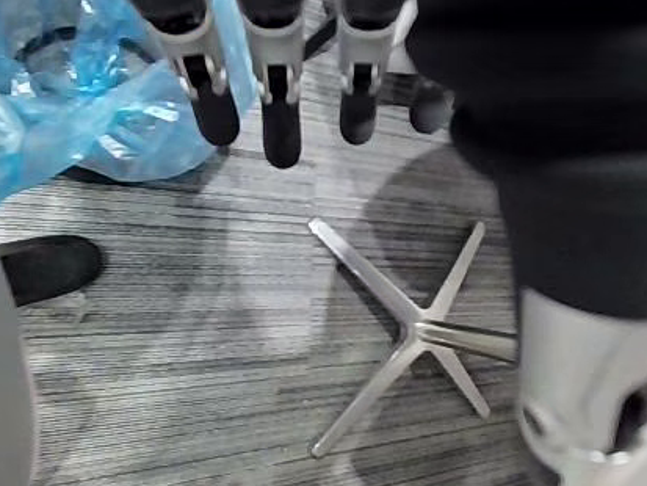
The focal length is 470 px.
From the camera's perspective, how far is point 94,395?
533 millimetres

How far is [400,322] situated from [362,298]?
2.56 inches

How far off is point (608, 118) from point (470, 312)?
0.788 metres

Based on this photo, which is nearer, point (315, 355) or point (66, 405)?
point (66, 405)

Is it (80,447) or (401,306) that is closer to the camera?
(80,447)

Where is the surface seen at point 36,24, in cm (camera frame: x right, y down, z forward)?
(-29.5, -22.6, 49.1)

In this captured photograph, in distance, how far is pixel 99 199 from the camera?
54.5 centimetres

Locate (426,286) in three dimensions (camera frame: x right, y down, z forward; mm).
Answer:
(168, 69, 760)

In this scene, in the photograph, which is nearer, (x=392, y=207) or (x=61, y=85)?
(x=61, y=85)

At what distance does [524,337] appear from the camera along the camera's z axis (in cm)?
7.0

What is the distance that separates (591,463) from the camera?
0.241ft

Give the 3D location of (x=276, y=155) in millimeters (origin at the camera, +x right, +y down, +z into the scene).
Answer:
(-16, -31, 167)

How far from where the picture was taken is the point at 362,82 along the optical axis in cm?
15.5

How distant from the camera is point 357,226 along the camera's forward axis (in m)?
0.708

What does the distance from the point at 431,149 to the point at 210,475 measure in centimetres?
57.6

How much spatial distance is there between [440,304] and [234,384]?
0.323 metres

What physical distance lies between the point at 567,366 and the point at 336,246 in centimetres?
60.6

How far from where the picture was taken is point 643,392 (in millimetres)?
63

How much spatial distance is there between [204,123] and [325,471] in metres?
0.622

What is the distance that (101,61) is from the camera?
0.536m

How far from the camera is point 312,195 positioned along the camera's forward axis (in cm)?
67.7
